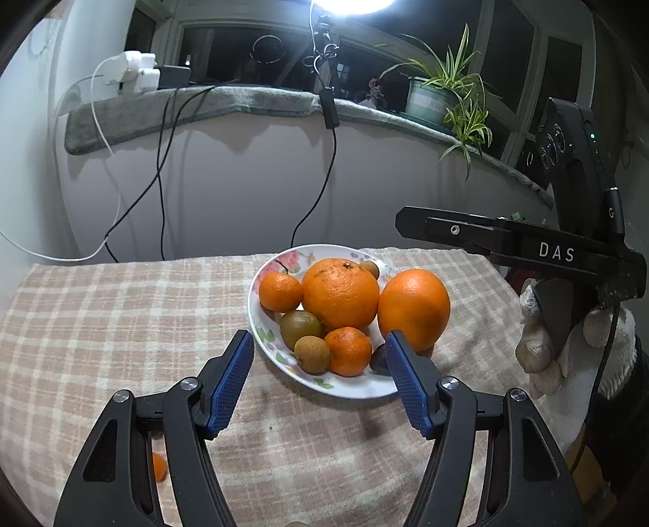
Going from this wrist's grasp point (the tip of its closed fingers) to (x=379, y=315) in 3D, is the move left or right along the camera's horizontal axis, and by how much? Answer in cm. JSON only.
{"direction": "right", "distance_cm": 4.9}

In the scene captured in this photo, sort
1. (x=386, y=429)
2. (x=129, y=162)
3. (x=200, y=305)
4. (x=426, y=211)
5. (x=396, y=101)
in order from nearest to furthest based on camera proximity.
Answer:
(x=426, y=211) < (x=386, y=429) < (x=200, y=305) < (x=129, y=162) < (x=396, y=101)

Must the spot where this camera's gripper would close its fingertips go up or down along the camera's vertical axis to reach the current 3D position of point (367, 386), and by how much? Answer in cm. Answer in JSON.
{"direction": "down", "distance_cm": 5.2}

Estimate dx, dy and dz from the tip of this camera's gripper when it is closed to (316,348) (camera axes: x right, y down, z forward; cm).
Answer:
(-0.3, 2.0, 3.7)

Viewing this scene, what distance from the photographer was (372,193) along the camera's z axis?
47.4 cm

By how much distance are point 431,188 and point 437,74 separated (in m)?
0.316

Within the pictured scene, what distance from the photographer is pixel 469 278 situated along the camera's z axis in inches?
14.44

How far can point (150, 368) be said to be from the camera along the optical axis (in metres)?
0.161

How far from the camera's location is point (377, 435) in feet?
0.533

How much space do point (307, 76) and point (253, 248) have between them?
33.9 centimetres

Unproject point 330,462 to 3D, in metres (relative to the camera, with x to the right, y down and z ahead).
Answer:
(0.007, 0.139, 0.141)

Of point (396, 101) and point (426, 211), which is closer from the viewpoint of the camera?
point (426, 211)

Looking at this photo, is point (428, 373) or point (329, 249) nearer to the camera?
point (428, 373)

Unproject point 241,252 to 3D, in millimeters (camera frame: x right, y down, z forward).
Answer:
(-153, -34, 473)

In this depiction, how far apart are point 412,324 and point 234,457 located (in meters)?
0.165

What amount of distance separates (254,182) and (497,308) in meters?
0.444

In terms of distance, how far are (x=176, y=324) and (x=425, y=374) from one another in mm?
210

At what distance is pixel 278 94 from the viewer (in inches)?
11.73

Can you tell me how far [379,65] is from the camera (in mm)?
857

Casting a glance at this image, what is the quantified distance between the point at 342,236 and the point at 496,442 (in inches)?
19.30

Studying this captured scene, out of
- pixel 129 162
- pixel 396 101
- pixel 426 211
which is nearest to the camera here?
pixel 426 211

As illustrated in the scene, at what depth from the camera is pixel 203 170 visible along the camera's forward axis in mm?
346

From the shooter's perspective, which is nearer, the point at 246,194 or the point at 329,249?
the point at 329,249

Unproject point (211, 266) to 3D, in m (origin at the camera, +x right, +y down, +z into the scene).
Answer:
(-0.125, -0.003, 0.268)

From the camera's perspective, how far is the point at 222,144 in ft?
1.083

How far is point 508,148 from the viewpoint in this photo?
4.328 feet

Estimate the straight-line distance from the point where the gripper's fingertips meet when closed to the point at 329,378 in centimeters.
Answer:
6.2
